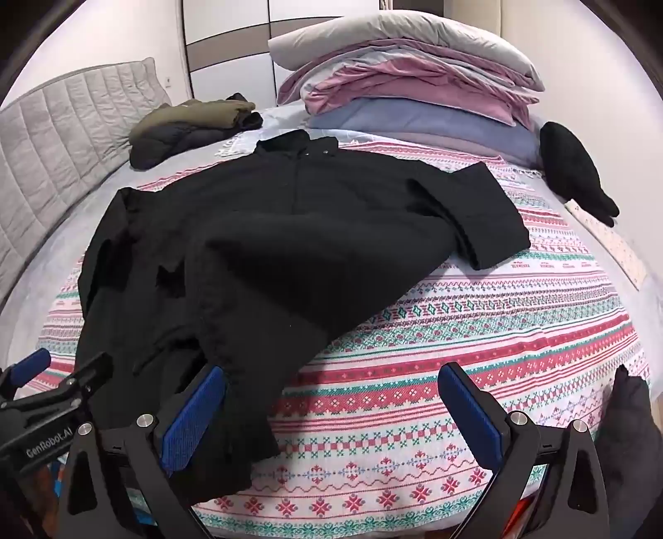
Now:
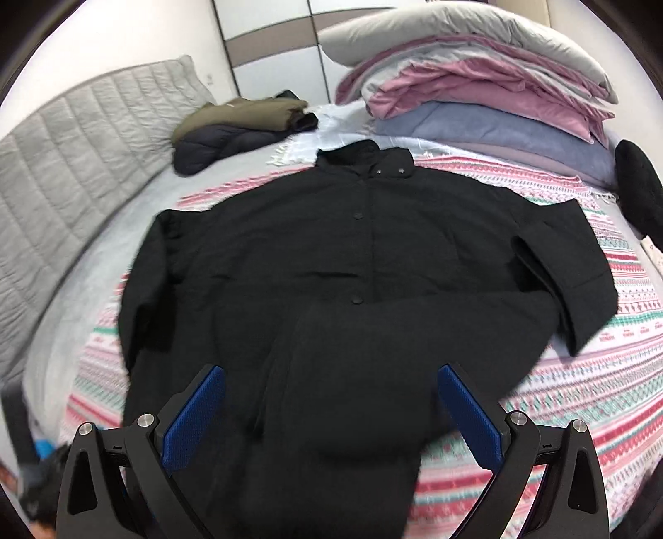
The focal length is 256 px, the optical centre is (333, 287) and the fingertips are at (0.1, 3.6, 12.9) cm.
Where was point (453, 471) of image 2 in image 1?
[367, 360]
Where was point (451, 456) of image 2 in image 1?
[363, 348]
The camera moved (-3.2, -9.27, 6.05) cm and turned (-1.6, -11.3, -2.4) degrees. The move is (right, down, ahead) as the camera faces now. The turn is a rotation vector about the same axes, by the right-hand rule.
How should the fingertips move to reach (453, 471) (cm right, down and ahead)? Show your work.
In image 1: (367, 360)
Lens distortion: too large to triangulate
Estimated depth: about 15.8 cm
Right of the camera: about 10.3 cm
Down from the camera: about 15.6 cm
From the fingertips = (right, down, depth) - fingertips = (10.3, 15.6, 15.8) - (0.1, 3.6, 12.9) = (10.2, 12.0, 2.9) cm
Would the fingertips close on that exact spot? no
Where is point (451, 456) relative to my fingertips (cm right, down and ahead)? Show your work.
In image 1: (363, 348)
Lens distortion: too large to triangulate
Estimated depth: about 16.6 cm
Right of the camera: about 10.1 cm
Down from the camera: about 14.4 cm
From the fingertips = (right, down, depth) - fingertips = (10.1, 14.4, 16.6) - (0.1, 3.6, 12.9) = (10.0, 10.8, 3.7) cm
Would the fingertips close on that exact spot? no
